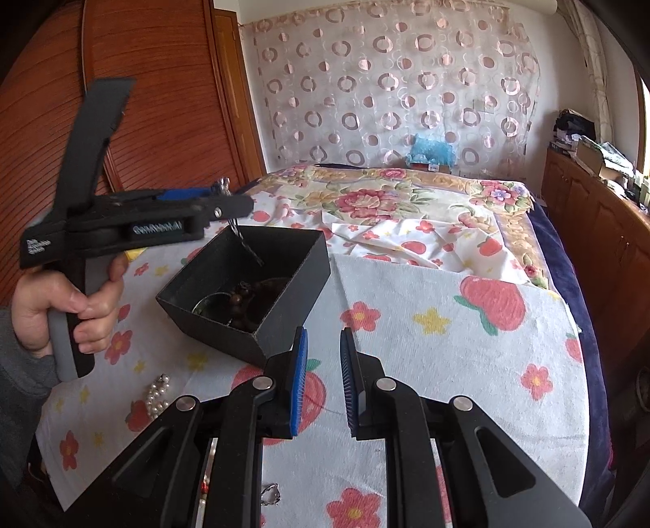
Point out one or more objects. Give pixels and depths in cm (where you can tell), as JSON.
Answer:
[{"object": "strawberry sheet", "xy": [467, 366], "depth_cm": 16.8}, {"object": "pearl strand", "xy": [157, 396]}]

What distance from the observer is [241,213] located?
7.01 inches

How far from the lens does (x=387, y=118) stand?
1.62m

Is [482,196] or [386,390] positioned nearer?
[386,390]

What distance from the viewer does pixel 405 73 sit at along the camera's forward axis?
4.318ft

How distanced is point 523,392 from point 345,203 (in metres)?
0.99

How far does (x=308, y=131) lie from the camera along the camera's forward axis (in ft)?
6.25

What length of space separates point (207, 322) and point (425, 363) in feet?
0.57

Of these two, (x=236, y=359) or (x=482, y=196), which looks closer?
(x=236, y=359)

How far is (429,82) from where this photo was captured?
130.0cm

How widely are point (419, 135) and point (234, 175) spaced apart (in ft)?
4.58

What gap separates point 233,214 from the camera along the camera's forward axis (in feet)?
0.56

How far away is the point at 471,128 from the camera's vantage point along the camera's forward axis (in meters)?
1.39

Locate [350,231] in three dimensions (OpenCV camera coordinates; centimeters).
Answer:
(9.0, -14.5, 84.2)

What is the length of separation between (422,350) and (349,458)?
4.09 inches

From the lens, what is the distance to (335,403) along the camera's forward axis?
168mm

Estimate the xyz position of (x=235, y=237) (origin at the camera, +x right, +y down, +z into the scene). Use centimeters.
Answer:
(-10.6, -4.3, 28.4)

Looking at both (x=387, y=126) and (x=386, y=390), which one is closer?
(x=386, y=390)
